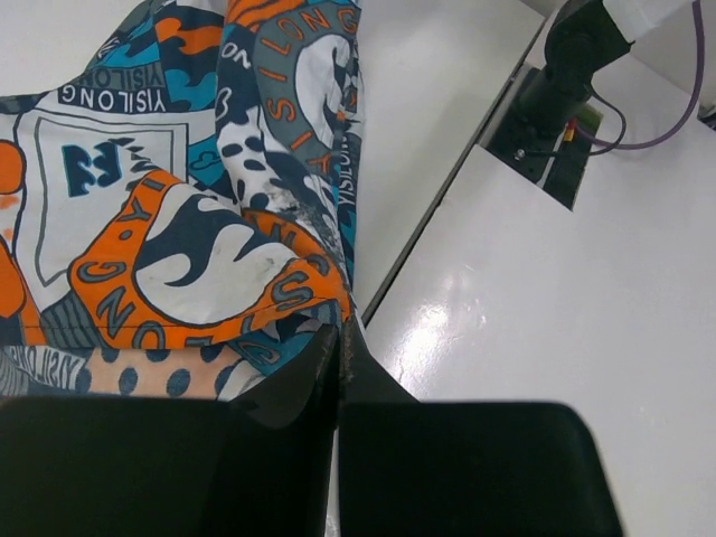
Estimate how far from the lens the surface at (x=676, y=312) is. Answer in cm. Just the number. 46.2
Determine whether the surface at (x=707, y=132) is positioned at a distance of less than 40 cm from the camera. (yes/no) No
Measure the straight-line distance from the surface at (x=709, y=420) to the surface at (x=680, y=472). Answer in cm. Just the number. 7.2
Taking the surface at (x=709, y=420) as the closer one, how much farther is the surface at (x=705, y=237)? Answer in cm. Just the number. 12.7
